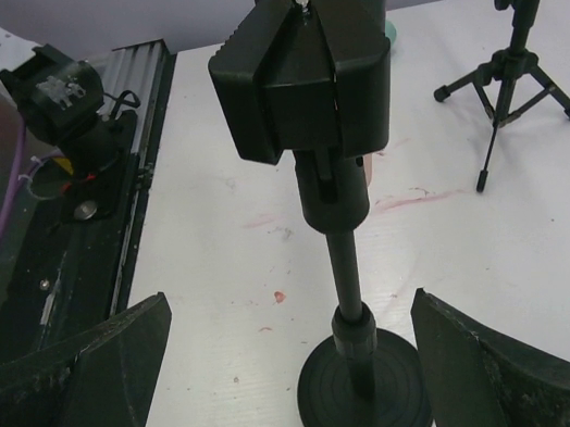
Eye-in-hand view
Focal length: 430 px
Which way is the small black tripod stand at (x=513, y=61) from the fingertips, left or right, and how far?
Right 20.4cm
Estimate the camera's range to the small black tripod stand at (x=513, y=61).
40.1cm
